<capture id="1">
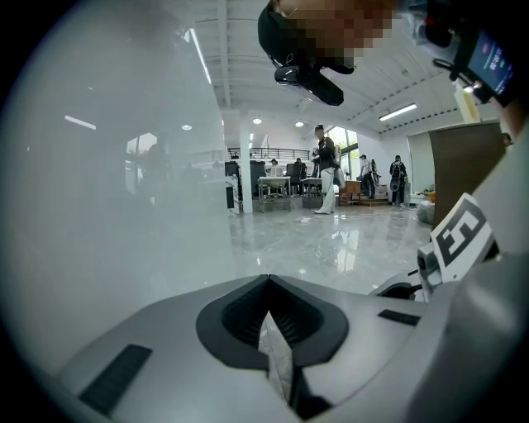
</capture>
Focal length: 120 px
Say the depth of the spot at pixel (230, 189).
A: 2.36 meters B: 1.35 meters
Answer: A: 2.36 meters
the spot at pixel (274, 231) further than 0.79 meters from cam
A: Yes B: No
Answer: A: Yes
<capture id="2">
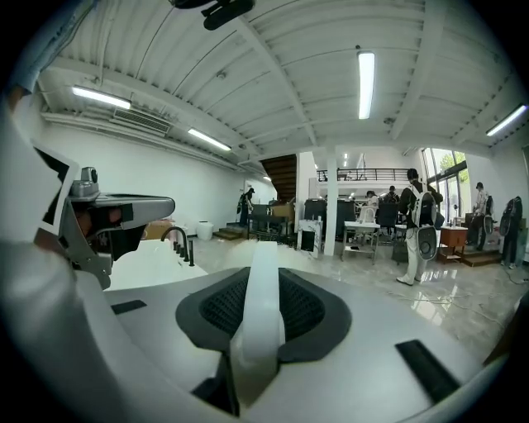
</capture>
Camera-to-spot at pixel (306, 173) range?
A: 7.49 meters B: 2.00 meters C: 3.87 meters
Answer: C: 3.87 meters
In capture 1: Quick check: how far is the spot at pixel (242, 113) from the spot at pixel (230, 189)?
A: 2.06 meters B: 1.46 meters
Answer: A: 2.06 meters
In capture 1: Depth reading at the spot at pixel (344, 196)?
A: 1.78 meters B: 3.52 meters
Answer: B: 3.52 meters
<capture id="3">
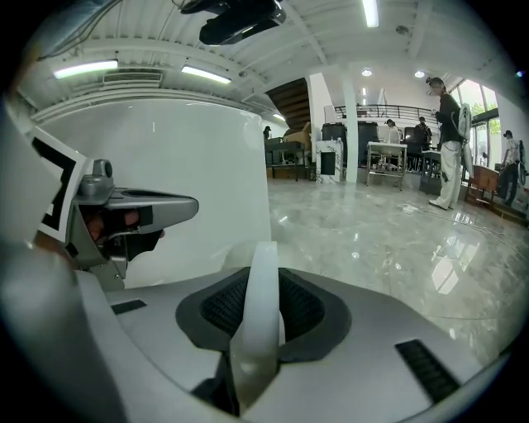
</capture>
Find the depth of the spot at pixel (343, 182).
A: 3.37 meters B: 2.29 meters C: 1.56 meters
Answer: B: 2.29 meters
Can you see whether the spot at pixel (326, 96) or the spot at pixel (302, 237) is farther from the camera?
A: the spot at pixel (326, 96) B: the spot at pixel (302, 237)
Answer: A: the spot at pixel (326, 96)
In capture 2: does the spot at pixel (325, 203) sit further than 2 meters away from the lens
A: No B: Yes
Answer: B: Yes
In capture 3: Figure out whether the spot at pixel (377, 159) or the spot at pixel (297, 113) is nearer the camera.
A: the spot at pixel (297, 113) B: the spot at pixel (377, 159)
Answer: B: the spot at pixel (377, 159)
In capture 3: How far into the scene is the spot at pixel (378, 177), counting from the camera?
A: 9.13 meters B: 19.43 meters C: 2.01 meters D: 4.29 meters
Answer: C: 2.01 meters
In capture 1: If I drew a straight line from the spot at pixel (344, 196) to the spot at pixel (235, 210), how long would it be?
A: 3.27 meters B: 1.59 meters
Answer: A: 3.27 meters
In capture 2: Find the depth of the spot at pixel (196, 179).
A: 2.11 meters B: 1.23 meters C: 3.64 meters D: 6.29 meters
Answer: C: 3.64 meters
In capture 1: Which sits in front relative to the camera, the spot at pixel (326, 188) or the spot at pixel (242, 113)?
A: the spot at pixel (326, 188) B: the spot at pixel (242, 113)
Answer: A: the spot at pixel (326, 188)
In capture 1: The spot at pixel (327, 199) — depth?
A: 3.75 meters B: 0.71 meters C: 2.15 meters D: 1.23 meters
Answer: C: 2.15 meters
